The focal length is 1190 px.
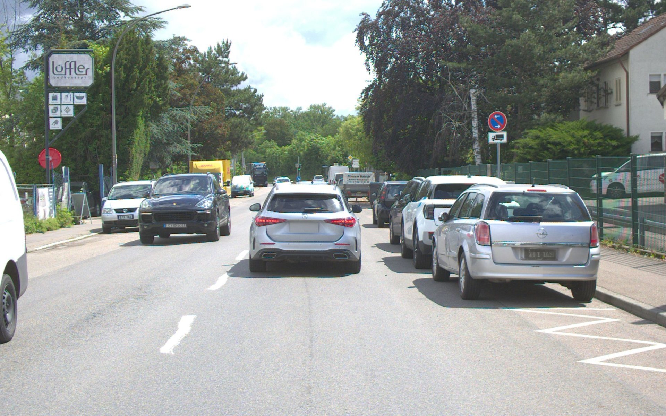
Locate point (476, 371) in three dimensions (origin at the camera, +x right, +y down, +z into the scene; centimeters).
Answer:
(118, 135, 963)

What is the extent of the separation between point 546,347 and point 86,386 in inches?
177

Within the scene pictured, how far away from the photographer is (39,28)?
2396 inches

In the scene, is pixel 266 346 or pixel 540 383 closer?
pixel 540 383

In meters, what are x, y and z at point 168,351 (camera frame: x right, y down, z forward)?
(-1.44, 1.30, 10.56)

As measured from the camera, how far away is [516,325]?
1265cm

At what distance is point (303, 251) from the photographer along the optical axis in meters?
17.9

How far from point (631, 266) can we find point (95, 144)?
40361 millimetres

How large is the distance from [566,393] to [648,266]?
10.5m

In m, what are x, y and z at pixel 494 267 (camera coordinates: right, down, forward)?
(1.99, 0.77, 14.48)

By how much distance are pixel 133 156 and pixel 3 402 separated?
48.2 metres

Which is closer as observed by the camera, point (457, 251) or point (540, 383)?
point (540, 383)

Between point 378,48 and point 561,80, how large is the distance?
1323cm

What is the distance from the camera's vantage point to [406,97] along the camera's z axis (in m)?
67.5

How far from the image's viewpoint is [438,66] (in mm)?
63662

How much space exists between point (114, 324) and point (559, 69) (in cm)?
5135

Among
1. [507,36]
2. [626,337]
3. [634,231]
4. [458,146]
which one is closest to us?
[626,337]

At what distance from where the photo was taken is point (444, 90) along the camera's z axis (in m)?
67.3

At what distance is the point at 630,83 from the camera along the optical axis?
58644mm

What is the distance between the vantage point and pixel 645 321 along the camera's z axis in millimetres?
13338

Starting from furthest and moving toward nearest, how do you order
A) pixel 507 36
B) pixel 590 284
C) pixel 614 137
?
pixel 507 36
pixel 614 137
pixel 590 284

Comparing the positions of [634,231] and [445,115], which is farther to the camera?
[445,115]

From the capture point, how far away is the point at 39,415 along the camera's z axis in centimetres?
779
